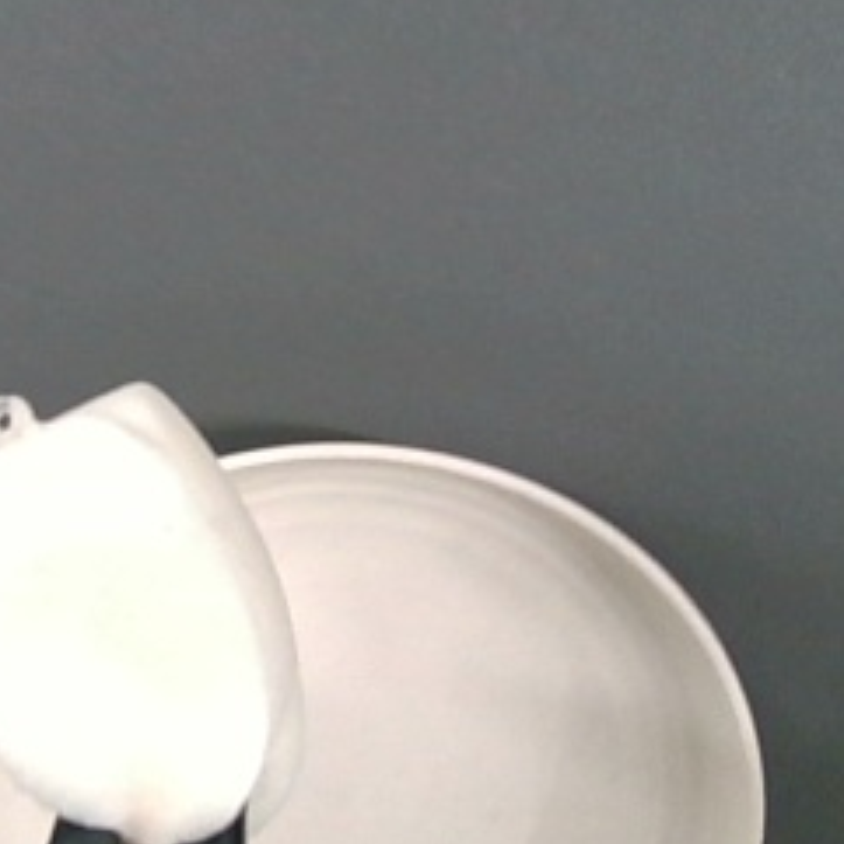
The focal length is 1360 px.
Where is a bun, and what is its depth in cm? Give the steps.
Pixel: (103, 642)
Opposite edges: (1, 431), (222, 829)
Span in pixels = √((222 − 1)² + (829 − 431)²) = 455 px
True span ≈ 5.5 cm
Distance from the camera = focal length × true span / span in pixels = 1360 × 5.5 / 455 = 16.4 cm
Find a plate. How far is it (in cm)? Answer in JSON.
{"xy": [516, 737], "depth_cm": 32.9}
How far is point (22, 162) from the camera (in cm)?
30.2
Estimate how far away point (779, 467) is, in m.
0.311
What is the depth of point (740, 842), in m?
0.313
